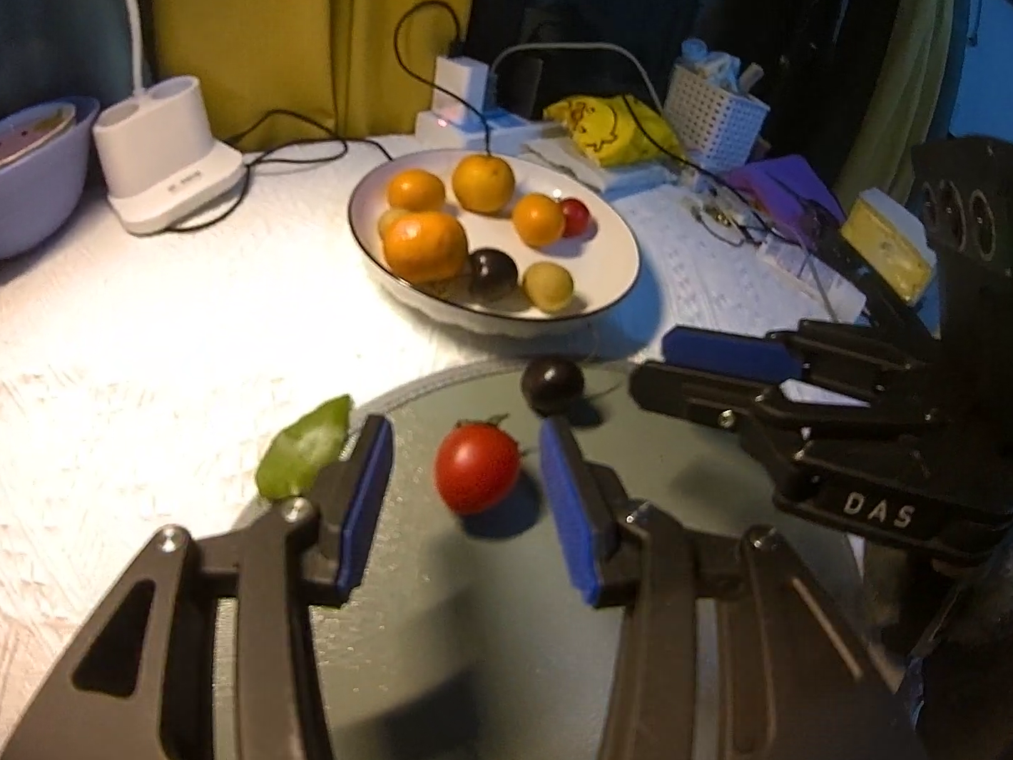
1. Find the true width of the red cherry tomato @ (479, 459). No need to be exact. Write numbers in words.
Three centimetres.
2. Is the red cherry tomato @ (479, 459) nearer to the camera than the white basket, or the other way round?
The red cherry tomato.
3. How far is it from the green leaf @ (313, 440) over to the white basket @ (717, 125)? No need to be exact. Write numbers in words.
Forty-nine centimetres.
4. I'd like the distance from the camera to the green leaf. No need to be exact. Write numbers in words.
Sixteen centimetres.
